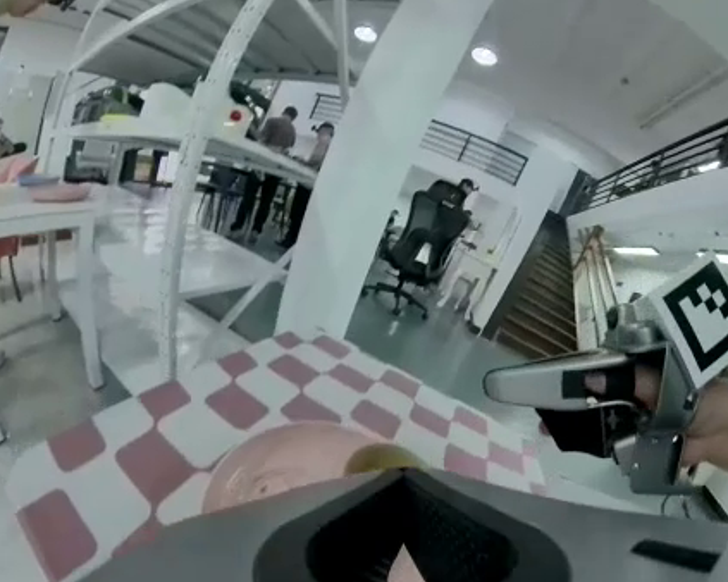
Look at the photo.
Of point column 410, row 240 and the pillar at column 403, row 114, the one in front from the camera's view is the pillar at column 403, row 114.
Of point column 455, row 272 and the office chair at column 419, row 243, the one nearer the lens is the office chair at column 419, row 243.
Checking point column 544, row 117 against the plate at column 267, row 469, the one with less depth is the plate at column 267, row 469.
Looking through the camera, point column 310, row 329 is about 2.0 feet away.
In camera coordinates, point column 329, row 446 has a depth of 1.0 feet.
